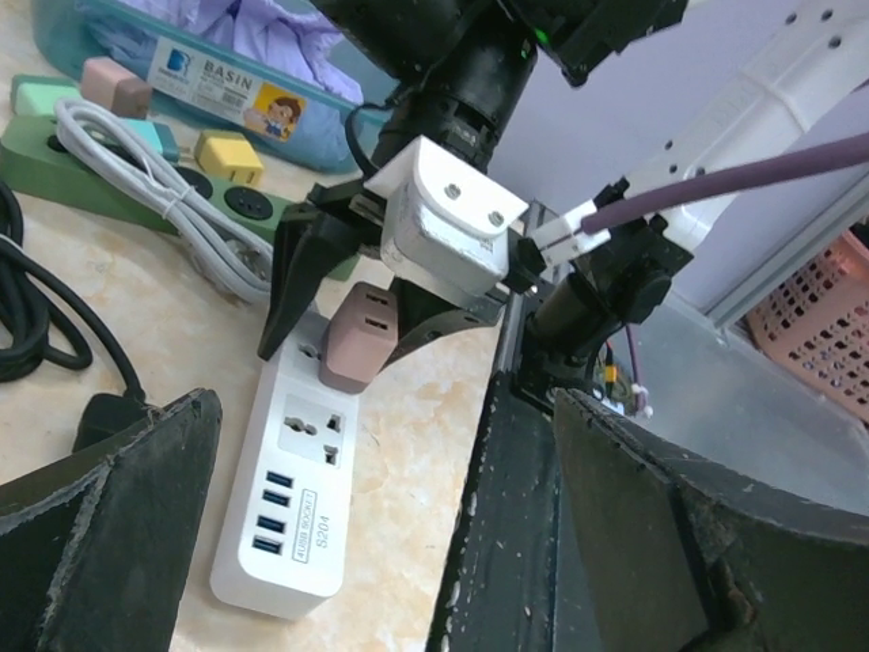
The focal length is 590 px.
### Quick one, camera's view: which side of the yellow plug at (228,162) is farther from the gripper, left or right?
left

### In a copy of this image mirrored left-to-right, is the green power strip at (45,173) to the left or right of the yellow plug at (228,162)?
right

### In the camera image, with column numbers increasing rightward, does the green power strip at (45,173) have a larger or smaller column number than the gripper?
smaller

